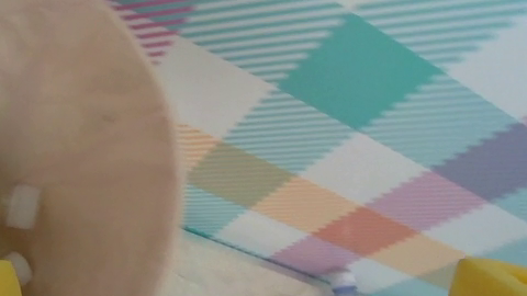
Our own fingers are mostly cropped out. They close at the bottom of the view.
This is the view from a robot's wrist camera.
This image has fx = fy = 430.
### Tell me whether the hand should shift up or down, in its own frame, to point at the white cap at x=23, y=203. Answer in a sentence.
To aim directly at the white cap at x=23, y=203, the end effector must shift, in its own frame, down.

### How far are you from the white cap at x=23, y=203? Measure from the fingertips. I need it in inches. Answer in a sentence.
The gap from the gripper tips to the white cap at x=23, y=203 is around 11.0 in.

